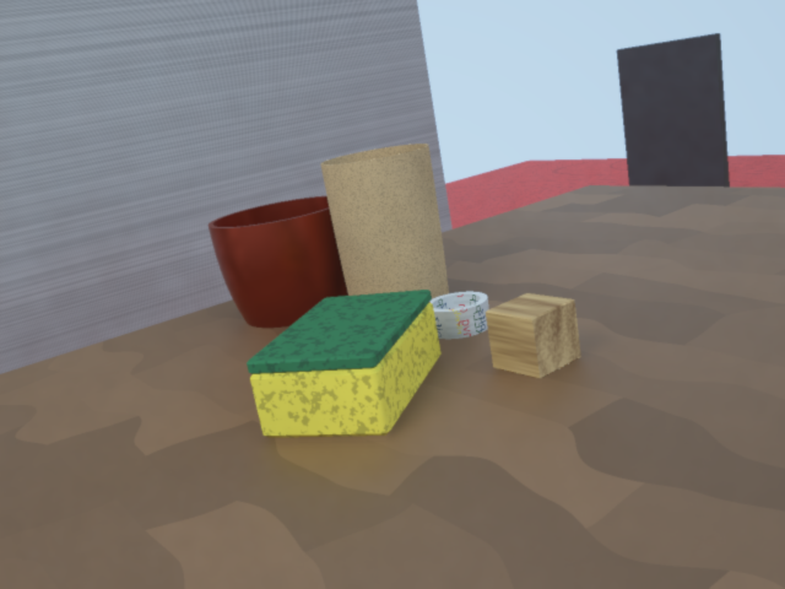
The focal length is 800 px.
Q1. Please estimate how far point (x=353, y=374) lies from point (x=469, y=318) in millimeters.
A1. 124 mm

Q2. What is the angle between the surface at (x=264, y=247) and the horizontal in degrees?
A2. 88°

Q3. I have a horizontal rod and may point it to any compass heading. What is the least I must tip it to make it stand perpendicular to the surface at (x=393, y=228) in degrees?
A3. 1°

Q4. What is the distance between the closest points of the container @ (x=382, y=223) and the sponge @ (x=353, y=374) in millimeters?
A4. 55 mm

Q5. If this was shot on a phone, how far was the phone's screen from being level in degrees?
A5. 75°

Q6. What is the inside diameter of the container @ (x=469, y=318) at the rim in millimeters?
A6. 28 mm

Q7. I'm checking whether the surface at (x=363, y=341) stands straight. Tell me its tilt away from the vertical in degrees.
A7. 90°

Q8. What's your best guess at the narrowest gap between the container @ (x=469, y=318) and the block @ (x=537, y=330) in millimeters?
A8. 44 mm

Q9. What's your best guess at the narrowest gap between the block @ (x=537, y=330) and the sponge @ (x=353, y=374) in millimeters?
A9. 31 mm

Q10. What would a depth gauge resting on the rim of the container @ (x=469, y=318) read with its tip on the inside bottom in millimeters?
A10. 14 mm

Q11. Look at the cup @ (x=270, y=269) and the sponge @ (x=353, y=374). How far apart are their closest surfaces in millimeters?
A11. 80 mm

